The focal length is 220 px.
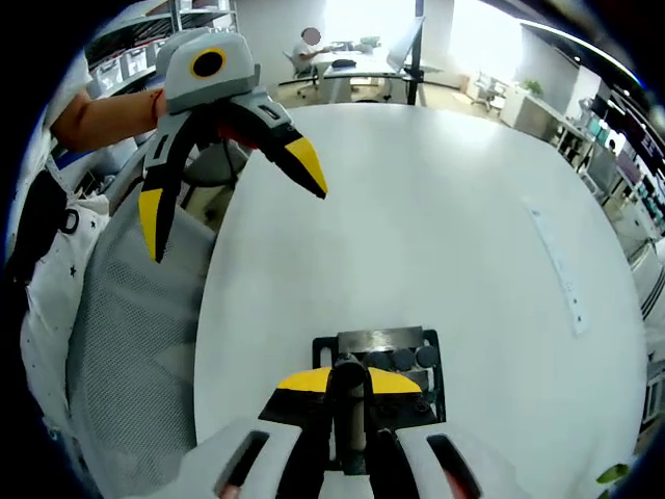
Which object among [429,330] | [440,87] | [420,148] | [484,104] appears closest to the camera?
[429,330]

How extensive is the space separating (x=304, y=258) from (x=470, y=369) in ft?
0.809

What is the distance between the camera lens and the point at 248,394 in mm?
198

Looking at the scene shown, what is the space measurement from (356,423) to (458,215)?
1.051 ft

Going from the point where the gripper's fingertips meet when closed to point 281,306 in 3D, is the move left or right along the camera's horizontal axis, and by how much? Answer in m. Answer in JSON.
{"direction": "left", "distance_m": 0.078}

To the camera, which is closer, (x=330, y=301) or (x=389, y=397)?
(x=389, y=397)

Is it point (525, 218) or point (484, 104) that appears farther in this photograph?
point (484, 104)

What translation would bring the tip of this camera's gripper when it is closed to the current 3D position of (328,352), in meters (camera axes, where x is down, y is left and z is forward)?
(0.031, 0.020, 0.094)

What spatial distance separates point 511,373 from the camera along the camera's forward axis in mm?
193

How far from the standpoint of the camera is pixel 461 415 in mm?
178

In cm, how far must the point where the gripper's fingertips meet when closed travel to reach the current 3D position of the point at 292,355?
11.9

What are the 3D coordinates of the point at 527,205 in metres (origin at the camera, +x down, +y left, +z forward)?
(-0.127, -0.391, 0.336)

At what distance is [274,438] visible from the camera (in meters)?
0.048

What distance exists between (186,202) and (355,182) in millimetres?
1583

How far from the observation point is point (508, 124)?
229.9 centimetres

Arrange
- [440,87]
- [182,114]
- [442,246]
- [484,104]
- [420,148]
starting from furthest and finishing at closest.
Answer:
[440,87] > [484,104] > [420,148] > [442,246] > [182,114]

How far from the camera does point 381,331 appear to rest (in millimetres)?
192

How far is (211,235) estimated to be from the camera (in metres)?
0.303

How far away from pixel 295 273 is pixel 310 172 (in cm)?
15.3

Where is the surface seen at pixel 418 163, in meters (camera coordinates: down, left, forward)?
(-0.198, -0.146, 0.382)

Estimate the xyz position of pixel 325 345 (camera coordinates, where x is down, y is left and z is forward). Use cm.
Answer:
(8.5, 1.9, 22.2)

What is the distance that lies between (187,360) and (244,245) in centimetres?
18.5

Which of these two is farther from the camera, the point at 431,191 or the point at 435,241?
the point at 431,191

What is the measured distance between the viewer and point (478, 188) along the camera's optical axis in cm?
35.0

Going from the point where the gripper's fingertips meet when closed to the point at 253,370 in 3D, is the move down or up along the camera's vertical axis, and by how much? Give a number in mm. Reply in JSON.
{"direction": "down", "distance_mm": 56}

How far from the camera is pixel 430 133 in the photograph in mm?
453

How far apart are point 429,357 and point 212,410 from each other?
0.246 meters
